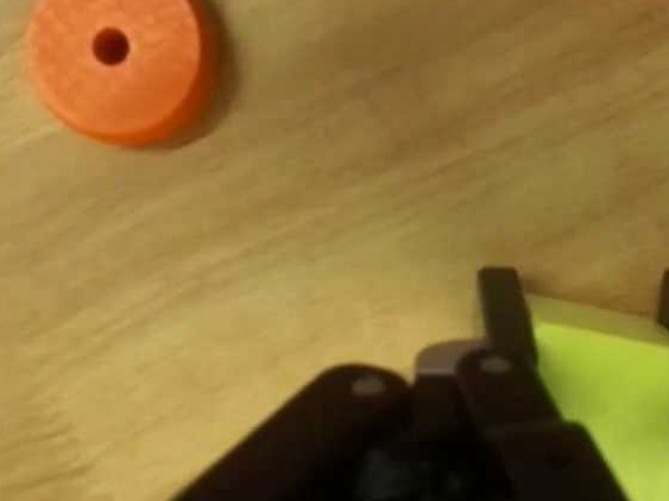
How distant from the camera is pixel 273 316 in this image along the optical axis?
0.18 meters

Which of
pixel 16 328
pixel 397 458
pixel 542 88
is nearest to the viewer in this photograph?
pixel 397 458

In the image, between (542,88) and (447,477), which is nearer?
(447,477)

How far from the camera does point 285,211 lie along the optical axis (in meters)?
0.18

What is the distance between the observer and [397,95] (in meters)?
0.17

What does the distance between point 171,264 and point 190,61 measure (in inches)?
1.66

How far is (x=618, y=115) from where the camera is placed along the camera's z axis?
0.551 feet

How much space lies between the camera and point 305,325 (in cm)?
18.1

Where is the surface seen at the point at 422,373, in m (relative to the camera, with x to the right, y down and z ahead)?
(0.014, 0.019, 0.136)

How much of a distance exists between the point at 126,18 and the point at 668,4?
106mm

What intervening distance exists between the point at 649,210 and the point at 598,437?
50 mm

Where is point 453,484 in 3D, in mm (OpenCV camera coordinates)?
(17, 33, 121)

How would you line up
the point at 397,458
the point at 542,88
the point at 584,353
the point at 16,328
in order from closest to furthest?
the point at 397,458 → the point at 584,353 → the point at 542,88 → the point at 16,328

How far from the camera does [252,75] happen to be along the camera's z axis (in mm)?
180

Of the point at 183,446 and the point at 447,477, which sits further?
the point at 183,446

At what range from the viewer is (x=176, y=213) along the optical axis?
18.4 centimetres

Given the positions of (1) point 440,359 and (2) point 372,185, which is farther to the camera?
(2) point 372,185

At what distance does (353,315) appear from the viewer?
0.18 m

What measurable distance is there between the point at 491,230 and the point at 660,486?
0.06 metres

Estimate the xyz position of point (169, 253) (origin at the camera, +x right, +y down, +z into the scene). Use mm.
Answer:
(-34, 1, 185)

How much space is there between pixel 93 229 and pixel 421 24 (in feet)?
0.26

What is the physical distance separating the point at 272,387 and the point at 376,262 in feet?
0.11

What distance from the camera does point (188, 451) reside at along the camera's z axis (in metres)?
0.19
